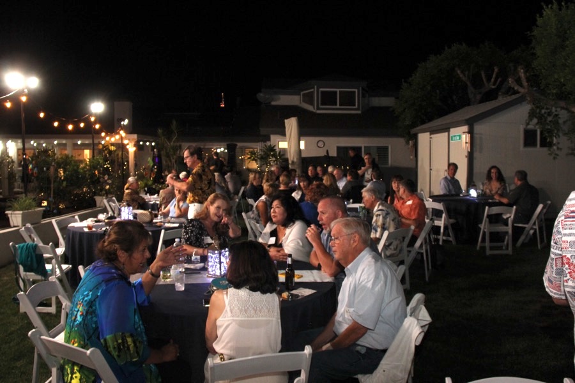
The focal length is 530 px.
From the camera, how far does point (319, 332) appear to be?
3.58 metres

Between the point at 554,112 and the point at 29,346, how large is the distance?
13.1 meters

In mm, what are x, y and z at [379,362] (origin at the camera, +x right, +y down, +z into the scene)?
(543, 1017, 3166)

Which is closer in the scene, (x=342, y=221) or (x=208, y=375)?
(x=208, y=375)

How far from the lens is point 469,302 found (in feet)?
20.5

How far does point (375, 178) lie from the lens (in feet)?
34.7

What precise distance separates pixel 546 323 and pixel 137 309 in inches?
176

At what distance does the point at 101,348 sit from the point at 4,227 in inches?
411

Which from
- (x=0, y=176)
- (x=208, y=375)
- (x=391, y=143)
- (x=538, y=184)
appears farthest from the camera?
(x=391, y=143)

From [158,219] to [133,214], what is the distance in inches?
19.7

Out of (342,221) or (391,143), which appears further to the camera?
(391,143)

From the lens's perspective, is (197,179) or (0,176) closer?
(197,179)

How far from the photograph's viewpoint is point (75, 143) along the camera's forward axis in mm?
27047

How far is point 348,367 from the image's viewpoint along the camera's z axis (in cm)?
316

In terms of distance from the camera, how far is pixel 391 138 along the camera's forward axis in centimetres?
2319

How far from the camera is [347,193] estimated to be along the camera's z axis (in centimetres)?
1207

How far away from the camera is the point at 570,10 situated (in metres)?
13.5

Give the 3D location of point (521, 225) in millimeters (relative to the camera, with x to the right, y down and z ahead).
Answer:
(4238, 609, 9695)

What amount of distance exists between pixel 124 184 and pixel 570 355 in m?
14.2

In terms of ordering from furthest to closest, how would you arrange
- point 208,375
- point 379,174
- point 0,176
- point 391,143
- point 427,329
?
point 391,143 > point 0,176 > point 379,174 > point 427,329 > point 208,375

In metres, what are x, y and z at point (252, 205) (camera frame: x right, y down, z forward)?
(-0.84, 0.34, 12.62)

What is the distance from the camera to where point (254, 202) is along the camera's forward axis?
11.4 metres

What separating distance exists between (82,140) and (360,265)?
24675 mm
